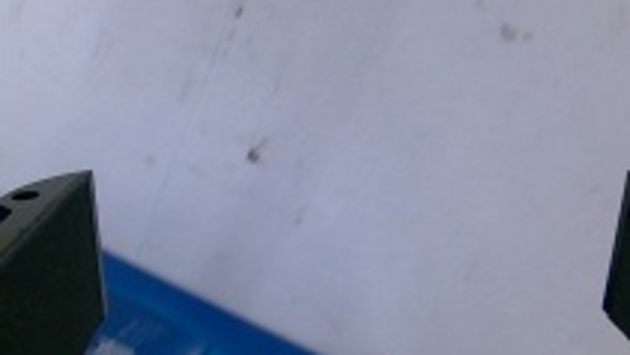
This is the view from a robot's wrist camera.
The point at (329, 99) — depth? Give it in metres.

About 0.344 metres from the camera.

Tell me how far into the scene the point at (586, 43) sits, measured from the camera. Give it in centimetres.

Estimated at 32.6 centimetres.

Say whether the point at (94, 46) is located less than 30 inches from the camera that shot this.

yes

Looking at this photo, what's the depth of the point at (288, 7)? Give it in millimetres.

Estimated at 339 millimetres.

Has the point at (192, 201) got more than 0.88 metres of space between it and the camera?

no

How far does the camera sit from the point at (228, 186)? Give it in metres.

0.356 metres from the camera.

